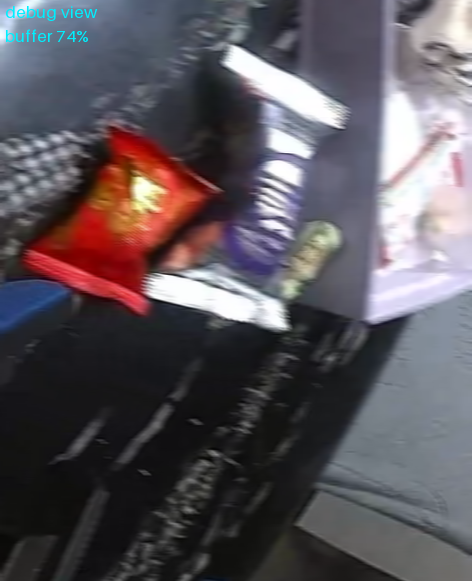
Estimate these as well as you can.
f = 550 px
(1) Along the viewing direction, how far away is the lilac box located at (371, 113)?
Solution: 0.257 m
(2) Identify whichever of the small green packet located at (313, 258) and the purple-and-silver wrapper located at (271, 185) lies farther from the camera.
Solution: the small green packet
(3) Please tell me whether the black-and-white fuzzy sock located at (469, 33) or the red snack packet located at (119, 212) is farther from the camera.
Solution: the black-and-white fuzzy sock
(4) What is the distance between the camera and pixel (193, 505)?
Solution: 0.314 m
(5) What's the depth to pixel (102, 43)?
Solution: 0.204 m
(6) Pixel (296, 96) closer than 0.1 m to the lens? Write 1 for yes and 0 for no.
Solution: 0
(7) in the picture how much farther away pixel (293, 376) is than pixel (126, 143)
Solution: 0.139 m
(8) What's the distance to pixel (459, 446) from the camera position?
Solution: 0.588 m
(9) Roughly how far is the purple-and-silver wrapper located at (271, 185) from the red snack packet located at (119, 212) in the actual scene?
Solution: 0.064 m
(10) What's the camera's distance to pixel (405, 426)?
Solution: 0.612 m
